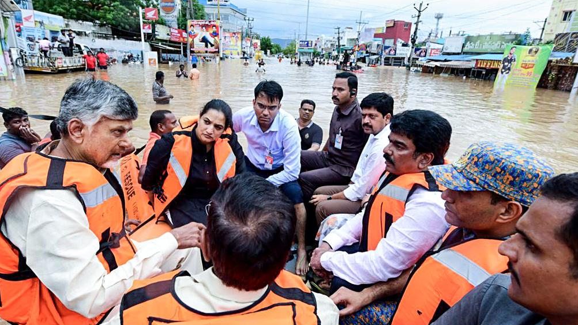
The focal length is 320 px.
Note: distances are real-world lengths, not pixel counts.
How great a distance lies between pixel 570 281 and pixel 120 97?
69.7 inches

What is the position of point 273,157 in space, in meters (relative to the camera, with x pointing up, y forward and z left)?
(0.06, 3.69, 0.18)

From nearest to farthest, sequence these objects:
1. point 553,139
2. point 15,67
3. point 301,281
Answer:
point 301,281 < point 553,139 < point 15,67

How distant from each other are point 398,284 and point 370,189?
133 cm

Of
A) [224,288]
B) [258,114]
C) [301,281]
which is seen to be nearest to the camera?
[224,288]

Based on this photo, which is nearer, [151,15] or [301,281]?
[301,281]

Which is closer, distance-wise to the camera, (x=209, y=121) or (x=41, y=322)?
(x=41, y=322)

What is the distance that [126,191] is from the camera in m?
3.18

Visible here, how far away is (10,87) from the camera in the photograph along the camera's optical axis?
464 inches

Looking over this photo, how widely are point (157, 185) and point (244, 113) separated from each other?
143 cm

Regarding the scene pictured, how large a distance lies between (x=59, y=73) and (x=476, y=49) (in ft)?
139

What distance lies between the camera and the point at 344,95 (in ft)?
13.1

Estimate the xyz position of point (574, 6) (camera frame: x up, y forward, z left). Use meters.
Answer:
(14.96, 31.88, -27.20)

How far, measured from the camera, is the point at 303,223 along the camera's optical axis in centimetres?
339

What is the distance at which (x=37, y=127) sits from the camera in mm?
7215

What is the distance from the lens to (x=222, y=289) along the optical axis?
1.00 m

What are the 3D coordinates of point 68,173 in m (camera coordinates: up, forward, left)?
(-0.05, 1.29, 0.93)

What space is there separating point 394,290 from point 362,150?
1995mm

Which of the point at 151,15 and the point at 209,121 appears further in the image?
the point at 151,15

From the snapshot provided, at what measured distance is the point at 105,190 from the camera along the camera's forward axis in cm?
146

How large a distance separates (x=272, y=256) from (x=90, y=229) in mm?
955

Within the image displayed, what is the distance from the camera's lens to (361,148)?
12.7ft

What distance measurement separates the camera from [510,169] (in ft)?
4.49
